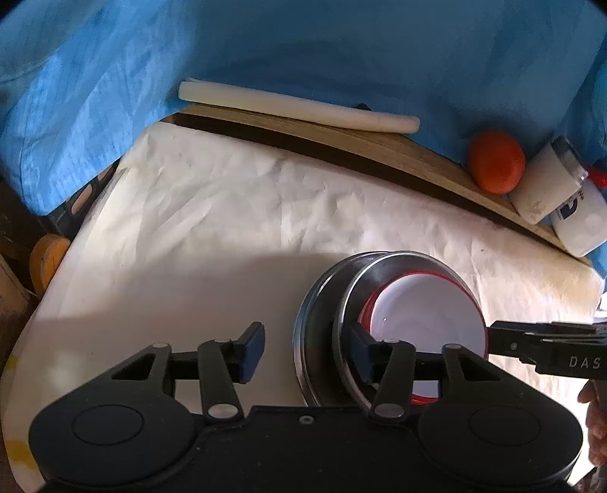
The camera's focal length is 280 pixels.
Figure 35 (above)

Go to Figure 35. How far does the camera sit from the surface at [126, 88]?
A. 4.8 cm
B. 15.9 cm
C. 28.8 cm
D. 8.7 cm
B. 15.9 cm
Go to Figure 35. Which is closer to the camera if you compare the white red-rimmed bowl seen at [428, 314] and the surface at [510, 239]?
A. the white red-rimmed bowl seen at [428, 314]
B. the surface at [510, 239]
A. the white red-rimmed bowl seen at [428, 314]
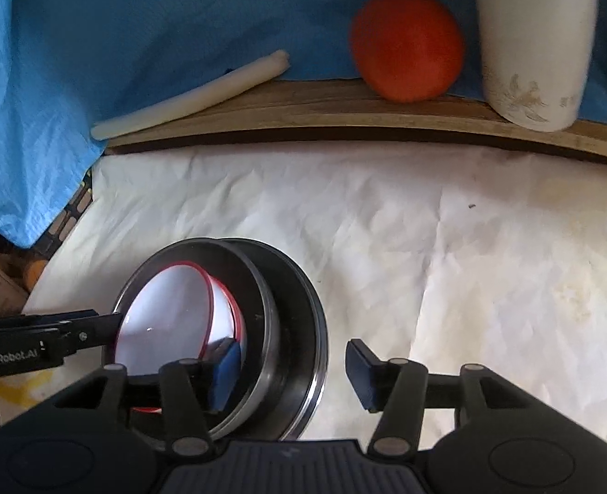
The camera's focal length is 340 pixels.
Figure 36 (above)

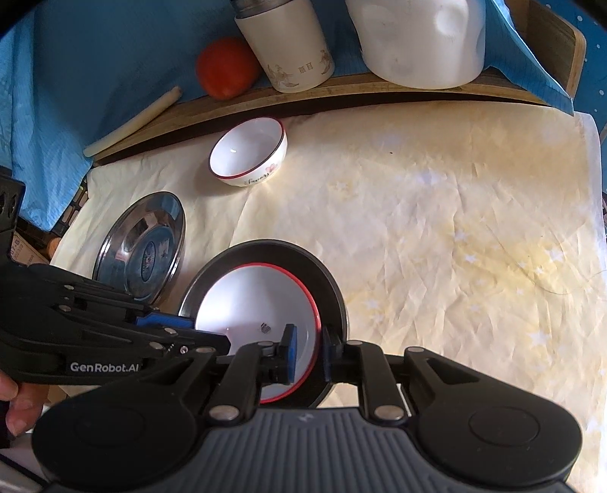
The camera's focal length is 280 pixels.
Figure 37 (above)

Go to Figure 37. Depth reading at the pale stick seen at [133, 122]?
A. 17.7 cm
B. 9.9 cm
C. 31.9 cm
C. 31.9 cm
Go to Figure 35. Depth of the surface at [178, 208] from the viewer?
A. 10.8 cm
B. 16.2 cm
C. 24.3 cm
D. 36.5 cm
C. 24.3 cm
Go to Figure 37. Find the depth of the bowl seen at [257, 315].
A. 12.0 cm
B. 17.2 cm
B. 17.2 cm
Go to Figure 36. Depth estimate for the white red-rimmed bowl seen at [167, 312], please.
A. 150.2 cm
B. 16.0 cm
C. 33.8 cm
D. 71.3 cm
B. 16.0 cm
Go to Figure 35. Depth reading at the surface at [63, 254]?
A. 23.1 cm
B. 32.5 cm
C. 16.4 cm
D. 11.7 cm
C. 16.4 cm
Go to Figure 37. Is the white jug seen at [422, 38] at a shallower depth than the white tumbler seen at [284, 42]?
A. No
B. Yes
B. Yes
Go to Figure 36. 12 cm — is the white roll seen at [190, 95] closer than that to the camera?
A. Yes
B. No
B. No
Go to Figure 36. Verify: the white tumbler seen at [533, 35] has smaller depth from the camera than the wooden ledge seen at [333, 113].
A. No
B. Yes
B. Yes
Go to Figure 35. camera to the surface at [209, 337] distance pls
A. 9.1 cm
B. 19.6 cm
B. 19.6 cm
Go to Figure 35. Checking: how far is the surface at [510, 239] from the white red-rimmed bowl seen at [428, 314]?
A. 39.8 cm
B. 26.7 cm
B. 26.7 cm
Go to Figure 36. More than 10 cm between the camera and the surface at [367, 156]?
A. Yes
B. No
A. Yes
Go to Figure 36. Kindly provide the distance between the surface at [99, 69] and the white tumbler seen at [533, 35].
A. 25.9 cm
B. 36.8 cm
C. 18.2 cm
B. 36.8 cm
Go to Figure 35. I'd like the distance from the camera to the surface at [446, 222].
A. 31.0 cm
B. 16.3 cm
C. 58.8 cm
A. 31.0 cm
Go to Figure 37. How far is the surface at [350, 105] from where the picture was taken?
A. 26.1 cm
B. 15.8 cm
A. 26.1 cm
